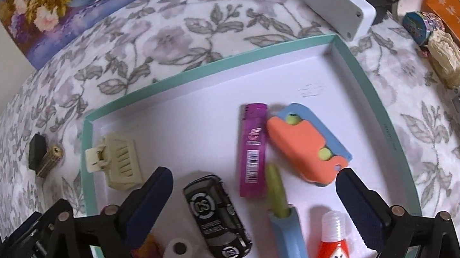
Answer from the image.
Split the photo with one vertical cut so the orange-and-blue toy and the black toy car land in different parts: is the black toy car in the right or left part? left
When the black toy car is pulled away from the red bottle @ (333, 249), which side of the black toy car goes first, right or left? left
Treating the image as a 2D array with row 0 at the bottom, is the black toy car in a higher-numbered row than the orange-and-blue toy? no
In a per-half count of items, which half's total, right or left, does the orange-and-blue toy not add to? left
